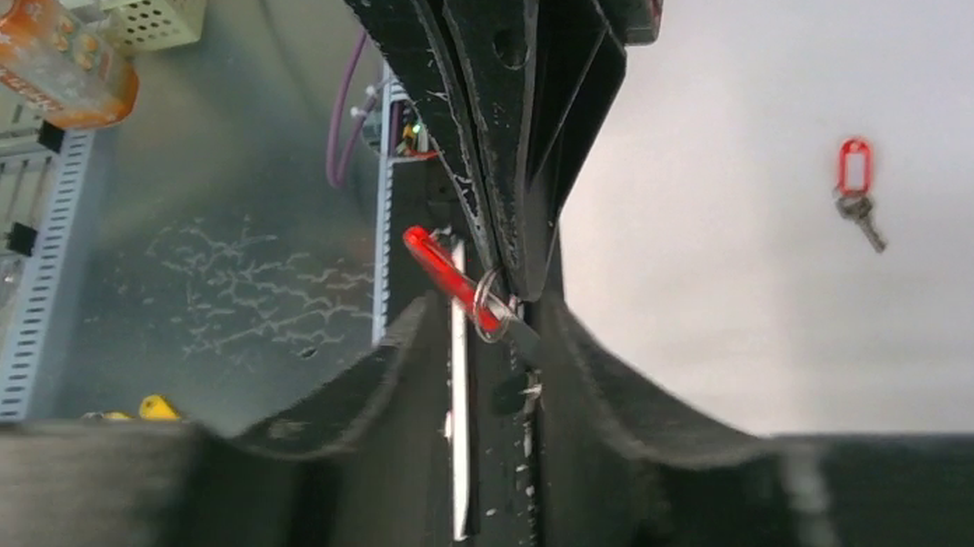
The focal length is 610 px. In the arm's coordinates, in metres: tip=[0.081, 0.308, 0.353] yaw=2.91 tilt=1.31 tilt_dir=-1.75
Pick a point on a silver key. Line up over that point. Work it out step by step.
Silver key: pixel (854, 204)
Spot straight below the gripper: (572, 437)
Error right in the picture ~ 0.236 m
Error up in the picture ~ 0.174 m
Picture right, in the arm's axes = (cos(yaw), sin(yaw)) = (cos(2.91), sin(2.91)) = (-0.973, 0.230)
Picture up, in the arm's axes = (-sin(yaw), cos(yaw)) = (-0.230, -0.973)
Move = error right * picture right + error up * picture up = 0.236 * (-0.973, 0.230) + 0.174 * (-0.230, -0.973) = (-0.270, -0.115) m
New position = tip + move = (0.081, 0.308) + (-0.270, -0.115) = (-0.189, 0.193) m
Length of the move = sqrt((-0.270)**2 + (-0.115)**2) = 0.293 m
Already lined up (within 0.02 m)? 0.293 >= 0.02, so no
